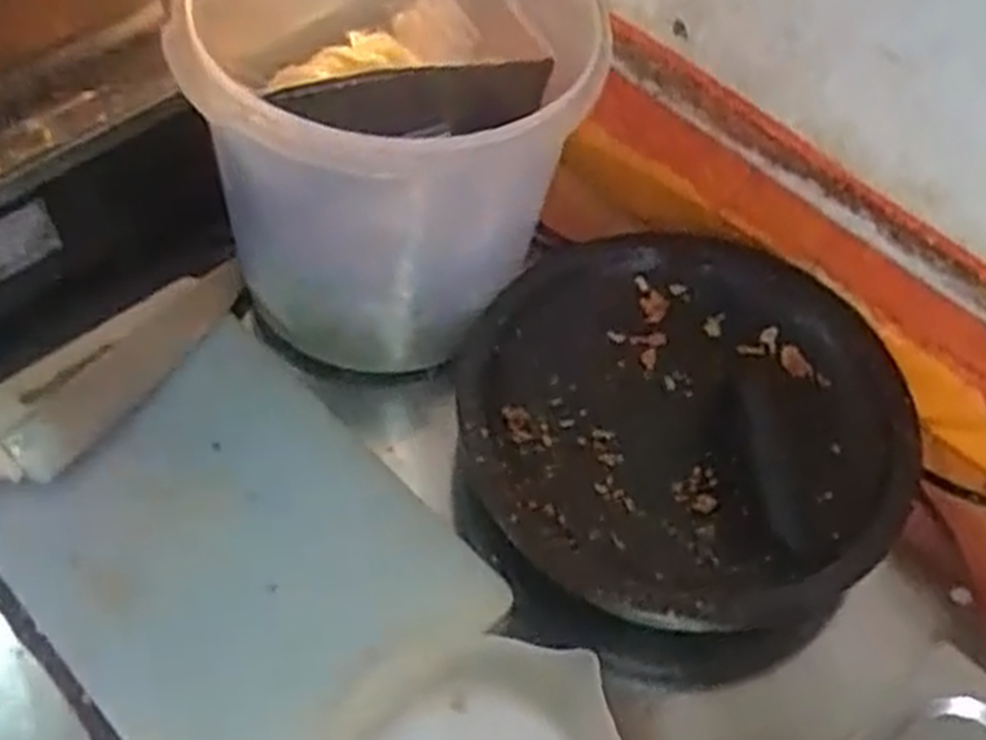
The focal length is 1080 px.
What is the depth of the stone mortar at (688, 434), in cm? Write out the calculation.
Endpoints: (456, 460), (924, 460)
Physical size ≈ 31.5 cm
Apparent size = 924 - 456 = 468 px
Distance from the camera = focal length * physical size / apparent size = 1080 * 31.5 / 468 = 72.7 cm
